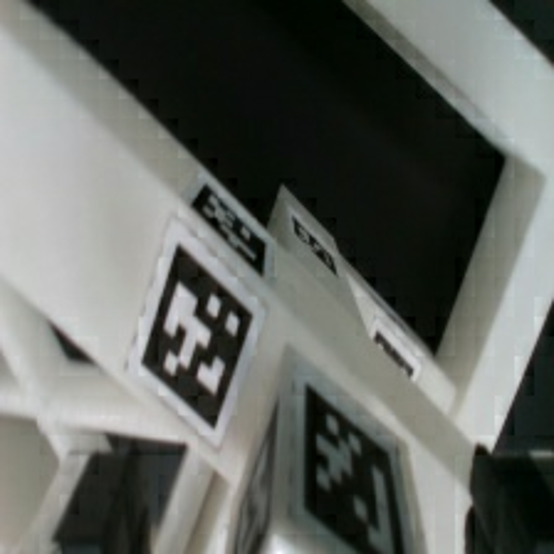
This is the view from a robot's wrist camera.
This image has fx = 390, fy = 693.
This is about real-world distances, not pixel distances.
The segment joining the point at (320, 129) and the point at (265, 191) has a length of 30 mm.
In this image, the depth of the point at (399, 349) is roughly 171 mm.
The photo places the point at (265, 191) at a depth of 186 mm.
The camera is separated from the point at (330, 132) by 182 mm.
Checking the point at (263, 23) against the point at (431, 335), the one with less depth is the point at (263, 23).
